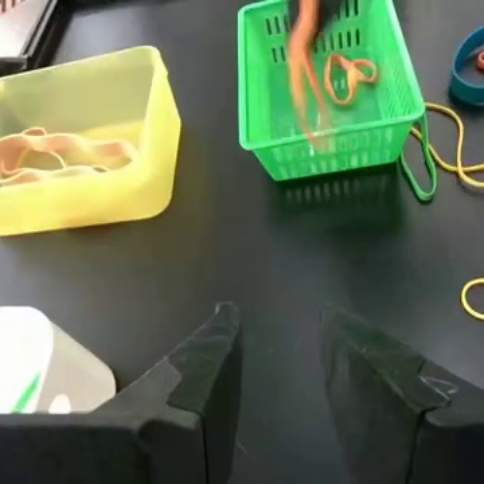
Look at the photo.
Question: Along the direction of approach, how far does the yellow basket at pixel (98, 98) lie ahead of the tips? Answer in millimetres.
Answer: approximately 297 mm

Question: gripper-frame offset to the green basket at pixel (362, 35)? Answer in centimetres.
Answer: right: 8.8 cm; up: 9.7 cm; forward: 29.7 cm

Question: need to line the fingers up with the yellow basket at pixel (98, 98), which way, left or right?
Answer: left

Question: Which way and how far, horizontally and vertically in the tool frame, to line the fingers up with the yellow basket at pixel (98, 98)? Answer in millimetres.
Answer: left: 134 mm; up: 47 mm

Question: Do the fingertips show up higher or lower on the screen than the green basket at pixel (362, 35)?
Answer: lower

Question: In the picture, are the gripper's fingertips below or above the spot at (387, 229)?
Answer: below

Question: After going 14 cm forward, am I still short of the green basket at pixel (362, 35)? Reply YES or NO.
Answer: YES

